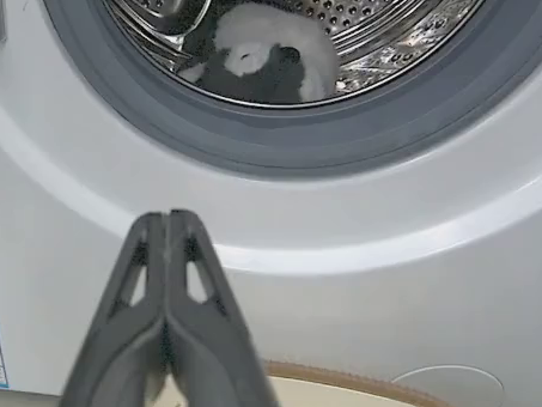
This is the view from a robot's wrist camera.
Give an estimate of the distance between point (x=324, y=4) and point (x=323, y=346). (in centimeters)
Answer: I get 42.7cm.
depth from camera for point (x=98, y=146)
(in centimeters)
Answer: About 42.0cm from the camera.
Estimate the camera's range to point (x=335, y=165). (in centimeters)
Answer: 44.3cm or so.
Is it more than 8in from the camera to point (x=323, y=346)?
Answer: Yes
